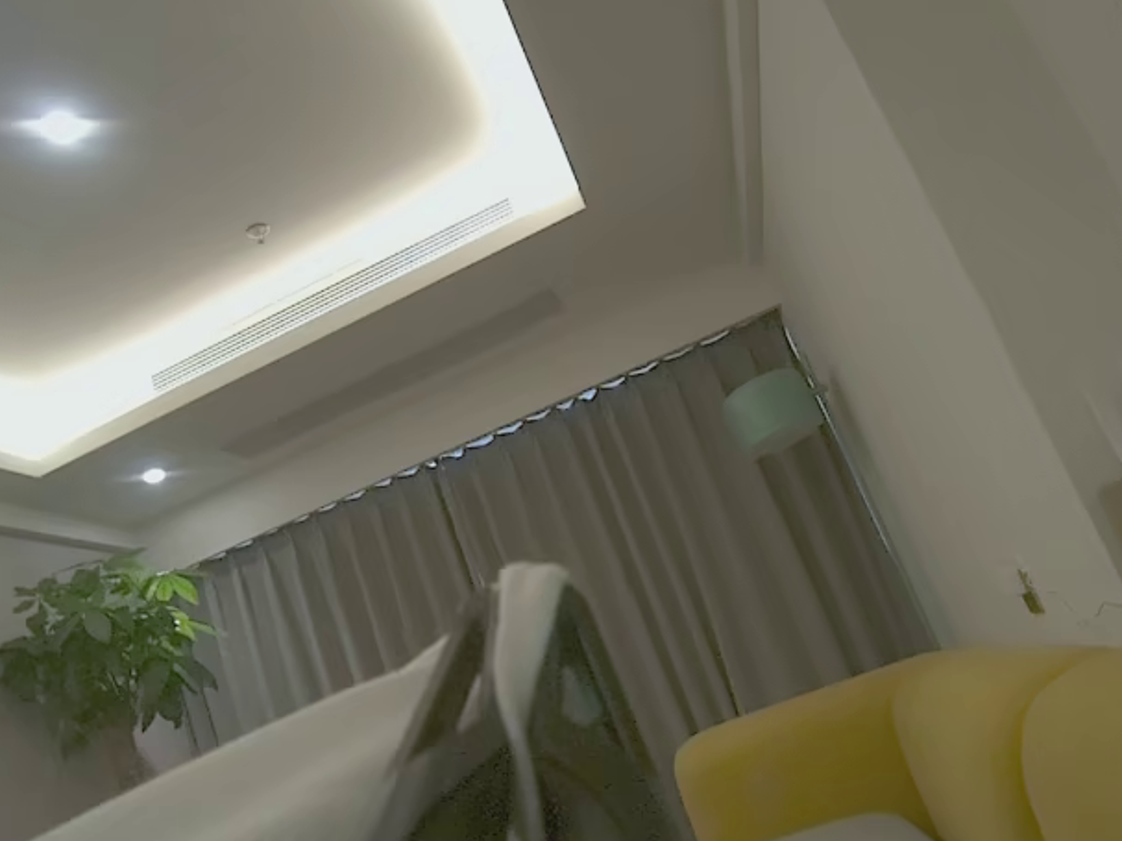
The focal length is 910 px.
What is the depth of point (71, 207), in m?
2.488
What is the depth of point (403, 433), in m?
3.810
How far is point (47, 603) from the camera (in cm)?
315.9
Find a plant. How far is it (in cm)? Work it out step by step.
Position in the image: (98, 662)
Edges: (66, 570), (108, 727)
Size in pixels = √((108 − 66)² + (727 − 570)²) = 163 px
Real size ≈ 58.4 cm
Distance = focal length × real size ÷ size in pixels = 910 × 58.4 ÷ 163 = 326.0 cm
